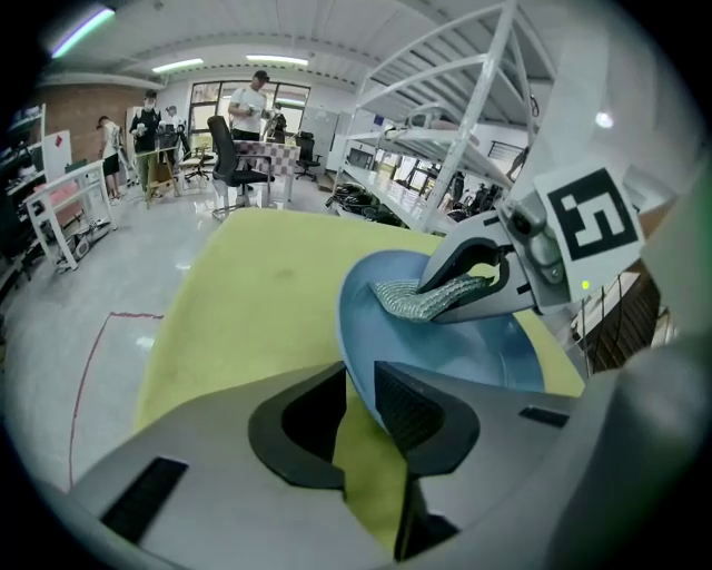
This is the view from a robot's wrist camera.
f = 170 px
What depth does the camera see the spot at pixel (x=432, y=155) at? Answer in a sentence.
From the viewpoint of this photo, the spot at pixel (x=432, y=155) is 100.1 cm away.
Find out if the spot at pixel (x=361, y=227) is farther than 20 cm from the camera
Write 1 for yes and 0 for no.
1
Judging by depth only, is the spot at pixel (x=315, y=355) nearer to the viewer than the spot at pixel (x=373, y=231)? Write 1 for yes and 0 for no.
1
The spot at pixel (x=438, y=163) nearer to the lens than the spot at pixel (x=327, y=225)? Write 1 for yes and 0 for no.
0
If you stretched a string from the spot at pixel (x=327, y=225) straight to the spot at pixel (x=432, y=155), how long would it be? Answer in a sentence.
Measured point to point, the spot at pixel (x=327, y=225) and the spot at pixel (x=432, y=155) are 123.4 cm apart.
